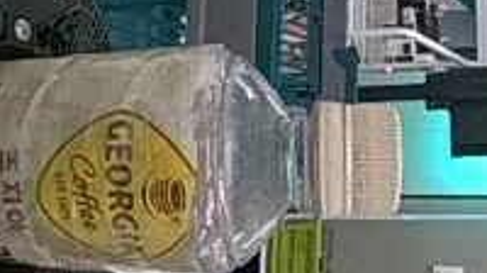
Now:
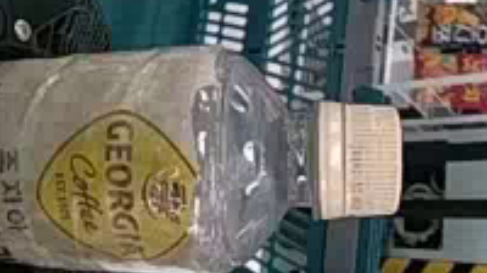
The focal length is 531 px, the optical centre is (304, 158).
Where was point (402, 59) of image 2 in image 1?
hidden
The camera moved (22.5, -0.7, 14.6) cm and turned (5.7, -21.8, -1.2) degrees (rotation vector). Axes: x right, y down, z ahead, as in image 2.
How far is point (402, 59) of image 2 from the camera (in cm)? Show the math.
Match in image 1: hidden, so can't triangulate
Depth ≈ 154.8 cm
